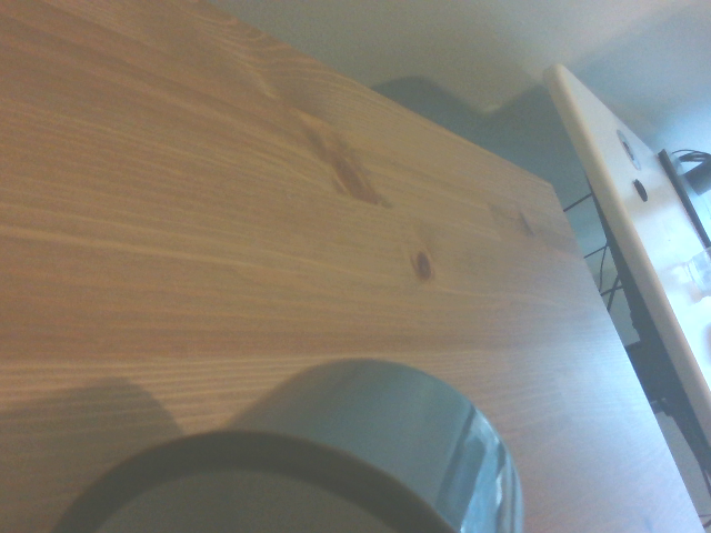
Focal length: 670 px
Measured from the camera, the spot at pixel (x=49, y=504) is 0.154 metres away.
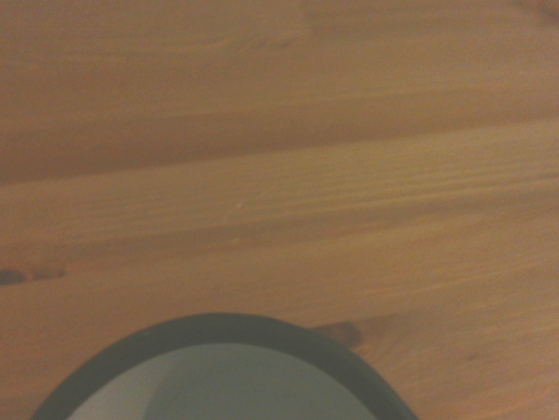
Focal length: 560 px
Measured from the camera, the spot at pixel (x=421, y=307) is 0.276 metres away.
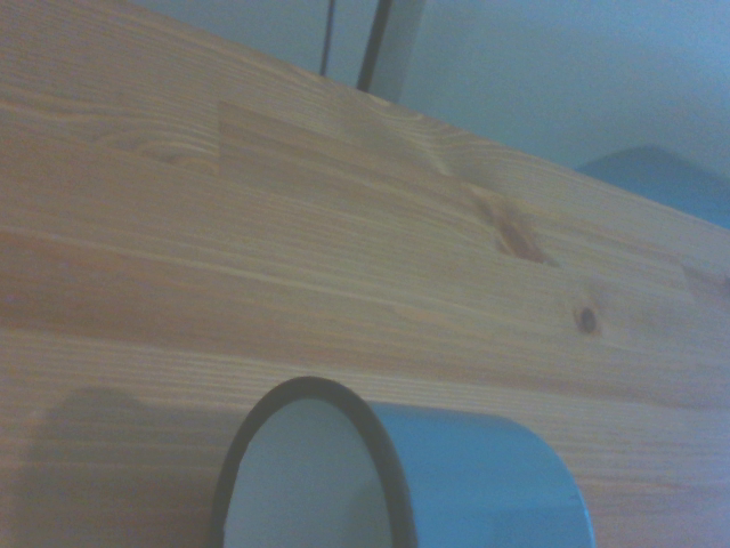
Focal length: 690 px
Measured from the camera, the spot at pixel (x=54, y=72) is 0.265 metres away.
